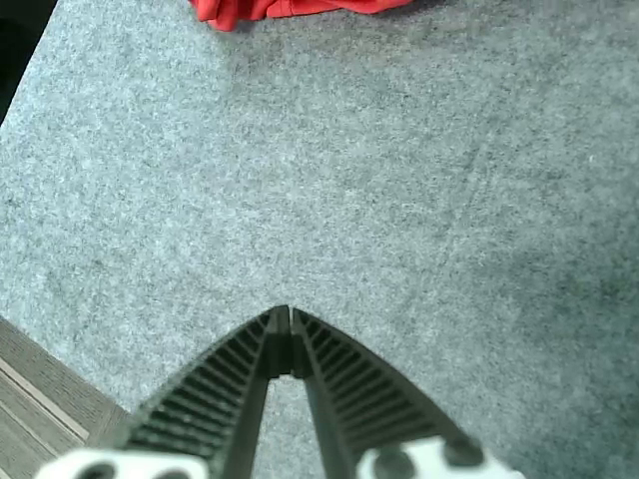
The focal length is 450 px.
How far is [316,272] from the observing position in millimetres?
279

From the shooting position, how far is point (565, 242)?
0.238 meters

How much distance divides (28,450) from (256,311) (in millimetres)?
1183

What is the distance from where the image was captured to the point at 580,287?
0.232m

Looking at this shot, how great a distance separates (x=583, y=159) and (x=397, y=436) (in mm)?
217

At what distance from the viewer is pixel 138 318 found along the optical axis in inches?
12.42

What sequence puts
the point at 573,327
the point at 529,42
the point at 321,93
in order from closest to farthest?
the point at 573,327, the point at 529,42, the point at 321,93

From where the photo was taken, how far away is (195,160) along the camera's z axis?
320 millimetres

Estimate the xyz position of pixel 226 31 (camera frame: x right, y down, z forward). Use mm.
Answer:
(-65, -148, 321)

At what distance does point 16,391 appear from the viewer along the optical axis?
3.821 feet

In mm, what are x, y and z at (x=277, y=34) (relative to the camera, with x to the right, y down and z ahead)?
(-28, -143, 313)

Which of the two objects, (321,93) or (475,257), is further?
(321,93)

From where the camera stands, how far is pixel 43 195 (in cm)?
36.1

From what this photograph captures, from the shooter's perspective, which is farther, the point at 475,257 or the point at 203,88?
the point at 203,88

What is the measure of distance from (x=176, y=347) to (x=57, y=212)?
6.00 inches

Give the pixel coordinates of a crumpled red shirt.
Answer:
(291,9)

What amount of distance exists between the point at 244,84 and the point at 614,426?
0.296 metres

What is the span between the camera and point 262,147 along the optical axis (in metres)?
0.304
